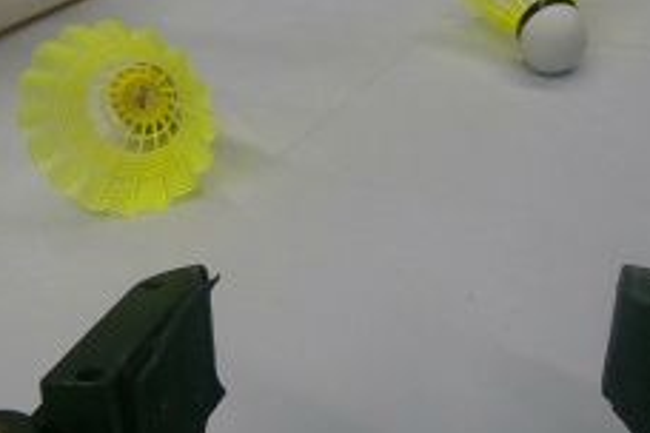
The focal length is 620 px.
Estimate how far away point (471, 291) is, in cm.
17.5
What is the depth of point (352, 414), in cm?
14.9
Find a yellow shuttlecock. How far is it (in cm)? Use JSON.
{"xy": [115, 121], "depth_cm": 24.1}
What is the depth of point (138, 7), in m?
0.396
